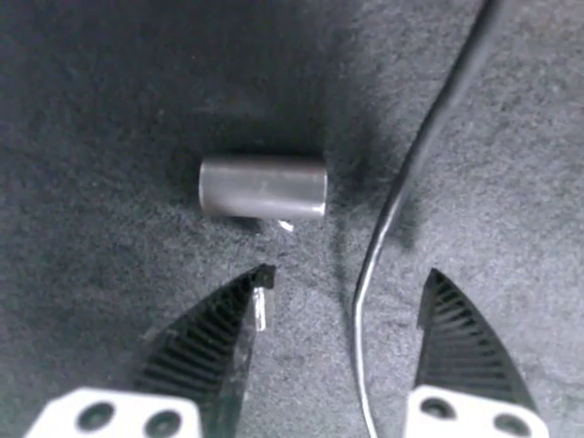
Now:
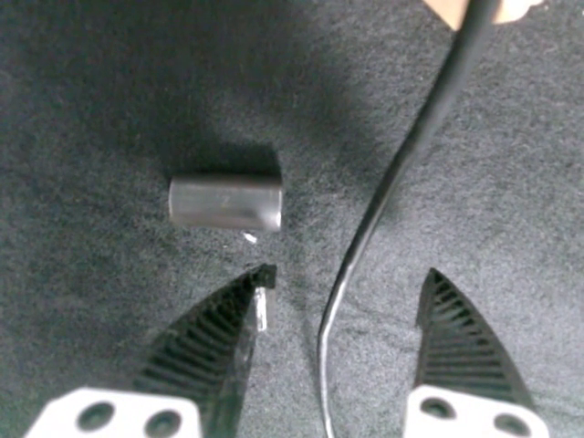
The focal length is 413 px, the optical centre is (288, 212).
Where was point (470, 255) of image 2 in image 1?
[532, 246]
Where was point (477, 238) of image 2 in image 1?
[543, 227]
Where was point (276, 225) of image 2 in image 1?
[319, 213]
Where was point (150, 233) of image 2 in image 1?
[175, 220]
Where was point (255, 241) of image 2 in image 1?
[291, 229]
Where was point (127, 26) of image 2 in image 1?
out of view
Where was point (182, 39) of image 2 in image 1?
out of view
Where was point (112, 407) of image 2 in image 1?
on the gripper
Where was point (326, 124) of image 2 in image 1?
[377, 98]
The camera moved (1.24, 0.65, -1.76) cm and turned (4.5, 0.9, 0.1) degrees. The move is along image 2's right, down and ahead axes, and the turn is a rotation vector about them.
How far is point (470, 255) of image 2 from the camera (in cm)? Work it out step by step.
Match in image 1: (532, 246)
Lens distortion: small
With the camera's turn undone = (532, 246) rotated by (-4.5, -0.9, -0.1) degrees = (526, 278)
Shift in x = 526 − 470 = 56 px
Pixels from centre = 526 − 288 = 238 px
Depth = (focal length × move right − pixels from centre × move ahead) / shift = (413 × 1.24 − 238 × (-1.76)) / 56 = (512.12 − (-418.88)) / 56 = 931 / 56 = 16.6 cm
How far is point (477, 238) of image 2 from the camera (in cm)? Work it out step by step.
Match in image 1: (543, 227)
Lens distortion: small
With the camera's turn undone = (543, 227) rotated by (-4.5, -0.9, -0.1) degrees = (536, 259)
Shift in x = 536 − 477 = 59 px
Pixels from centre = 536 − 288 = 248 px
Depth = (focal length × move right − pixels from centre × move ahead) / shift = (413 × 1.24 − 248 × (-1.76)) / 59 = (512.12 − (-436.48)) / 59 = 948.6 / 59 = 16.1 cm
